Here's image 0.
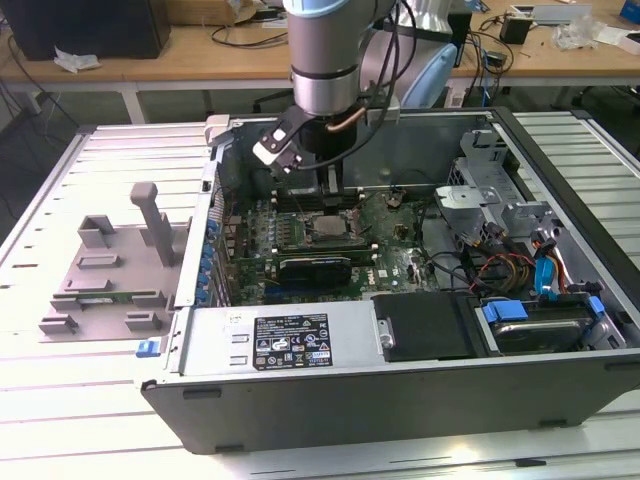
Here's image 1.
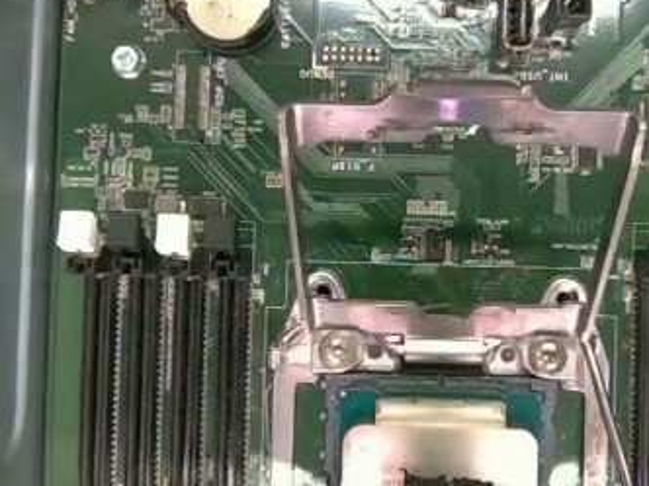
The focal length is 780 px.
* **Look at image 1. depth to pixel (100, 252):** 175 mm
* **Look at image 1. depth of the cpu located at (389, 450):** 170 mm
